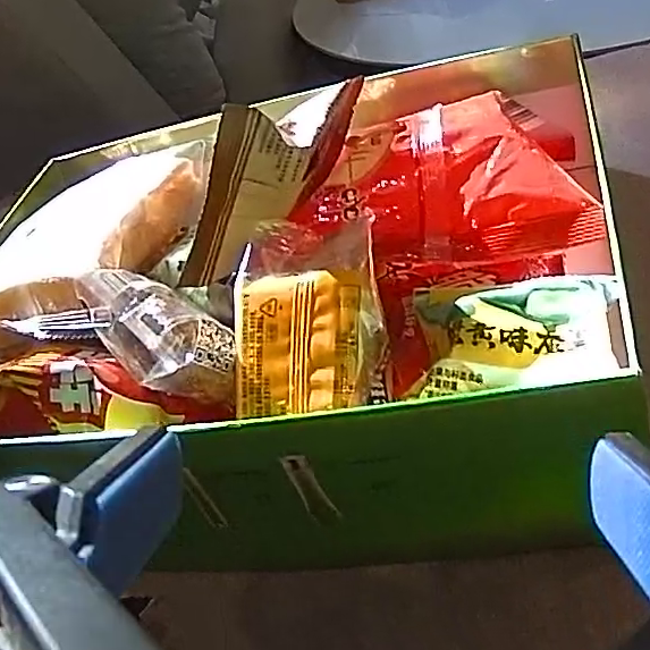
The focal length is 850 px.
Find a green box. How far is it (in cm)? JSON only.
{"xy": [475, 472], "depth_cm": 20.7}
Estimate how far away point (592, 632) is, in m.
0.201
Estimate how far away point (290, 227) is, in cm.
27.3
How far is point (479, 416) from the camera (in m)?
0.195
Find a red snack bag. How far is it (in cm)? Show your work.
Position in the image: (449, 180)
Edge pixels: (301, 201), (559, 166)
Size in the image = √((559 − 301)² + (201 − 166)²) = 260 px
Actual size ≈ 9.1 cm
Distance = focal length × actual size ÷ size in the image = 850 × 9.1 ÷ 260 = 29.8 cm
